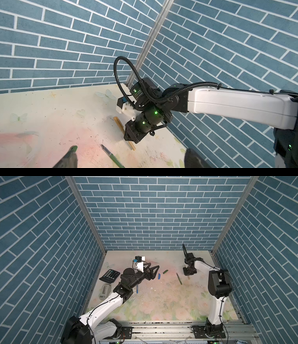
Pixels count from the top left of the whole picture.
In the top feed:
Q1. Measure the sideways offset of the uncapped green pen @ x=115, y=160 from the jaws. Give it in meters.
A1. It comes to 0.042 m to the left.

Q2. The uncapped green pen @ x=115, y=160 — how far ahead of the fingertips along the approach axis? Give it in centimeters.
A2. Close to 21.6 cm.

